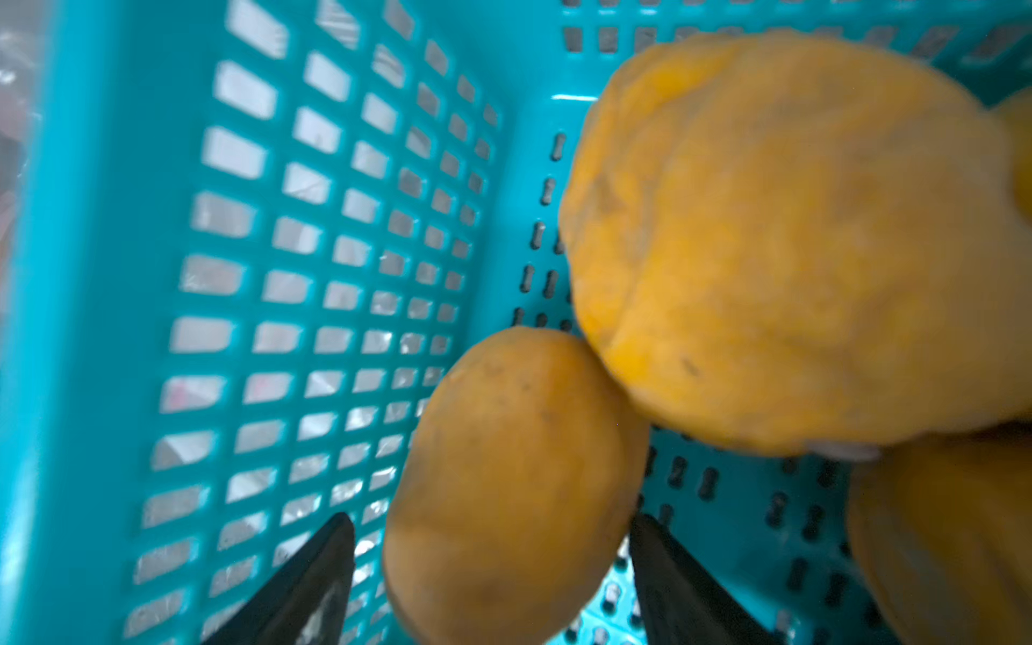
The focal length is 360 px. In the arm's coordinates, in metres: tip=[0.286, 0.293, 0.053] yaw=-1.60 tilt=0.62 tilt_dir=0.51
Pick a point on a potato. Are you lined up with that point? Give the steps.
Potato: at (514, 474)
Where the gripper would land if lowered straight down: (499, 529)
Gap right in the picture ≈ 0.008 m
Gap up in the picture ≈ 0.018 m
Picture right, in the arm's axes = (cos(yaw), sin(yaw)) = (cos(-1.60), sin(-1.60)) = (-0.029, -1.000)
Picture up, in the arm's axes = (-sin(yaw), cos(yaw)) = (1.000, -0.029)
Move = gap right × picture right + gap up × picture up = 0.008 × (-0.029, -1.000) + 0.018 × (1.000, -0.029) = (0.018, -0.009) m
Goal = tip + move = (0.286, 0.293) + (0.018, -0.009) = (0.304, 0.284) m
Length of the move = √(0.018² + (-0.009)²) = 0.02012 m
Lined up (within 0.02 m)? 0.02012 ≥ 0.02, so no
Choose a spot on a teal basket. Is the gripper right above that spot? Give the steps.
Teal basket: at (83, 279)
Where the gripper would land if lowered straight down: (499, 529)
Gap right in the picture ≈ -0.041 m
Gap up in the picture ≈ 0.053 m
Picture right, in the arm's axes = (cos(yaw), sin(yaw)) = (cos(-1.60), sin(-1.60)) = (-0.029, -1.000)
Picture up, in the arm's axes = (-sin(yaw), cos(yaw)) = (1.000, -0.029)
Move = gap right × picture right + gap up × picture up = -0.041 × (-0.029, -1.000) + 0.053 × (1.000, -0.029) = (0.054, 0.039) m
Goal = tip + move = (0.286, 0.293) + (0.054, 0.039) = (0.340, 0.332) m
Length of the move = √(0.054² + 0.039²) = 0.067 m
Lined up (within 0.02 m)? 0.067 ≥ 0.02, so no
